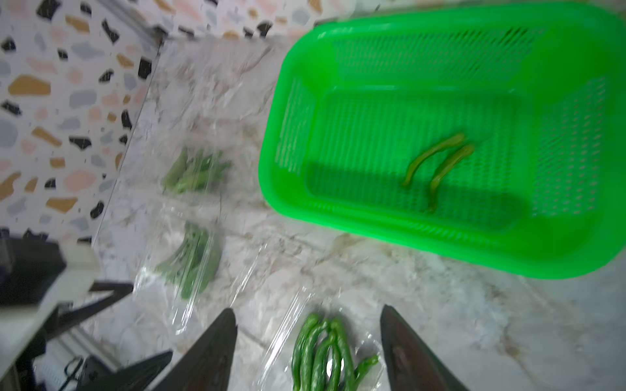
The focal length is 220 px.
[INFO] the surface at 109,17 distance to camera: 534mm
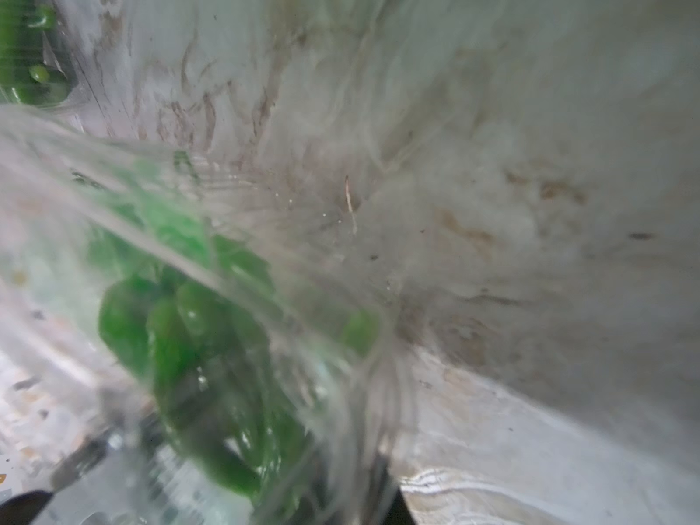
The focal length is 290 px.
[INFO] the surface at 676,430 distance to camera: 64mm
